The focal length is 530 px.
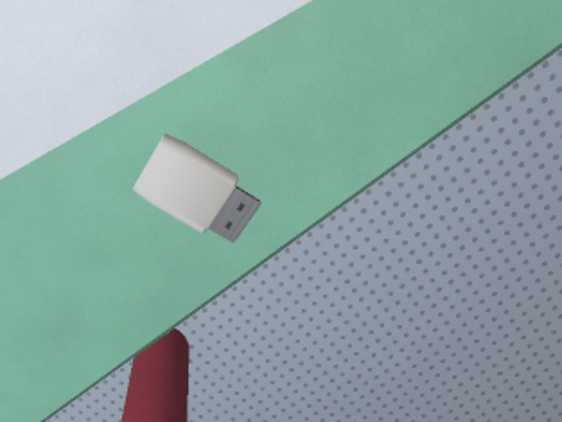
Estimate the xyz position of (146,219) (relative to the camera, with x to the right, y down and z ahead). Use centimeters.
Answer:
(-4.0, 0.3, 15.3)

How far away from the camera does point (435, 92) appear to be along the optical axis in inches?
6.08

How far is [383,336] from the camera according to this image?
2.950ft

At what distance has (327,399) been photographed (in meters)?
0.926

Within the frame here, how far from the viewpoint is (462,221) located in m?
0.853

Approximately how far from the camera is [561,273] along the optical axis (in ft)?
2.966

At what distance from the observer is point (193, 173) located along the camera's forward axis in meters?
0.143

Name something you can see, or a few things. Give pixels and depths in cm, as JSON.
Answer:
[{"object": "plug", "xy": [196, 189], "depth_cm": 14.5}]

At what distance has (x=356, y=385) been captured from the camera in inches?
36.36

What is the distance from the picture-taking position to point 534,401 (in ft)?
3.217

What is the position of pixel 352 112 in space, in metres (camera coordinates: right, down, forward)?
(0.018, -0.025, 0.153)
